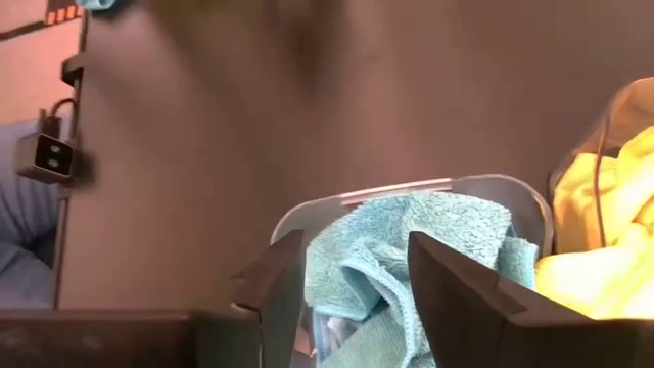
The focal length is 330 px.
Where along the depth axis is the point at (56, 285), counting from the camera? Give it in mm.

358 mm.

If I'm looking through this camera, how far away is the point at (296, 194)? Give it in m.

0.334 m.

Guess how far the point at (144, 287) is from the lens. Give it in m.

0.337 m.

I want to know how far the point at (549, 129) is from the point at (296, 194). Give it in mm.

246 mm.

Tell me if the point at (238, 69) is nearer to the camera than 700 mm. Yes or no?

Yes.

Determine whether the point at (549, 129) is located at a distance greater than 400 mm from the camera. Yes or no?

No.

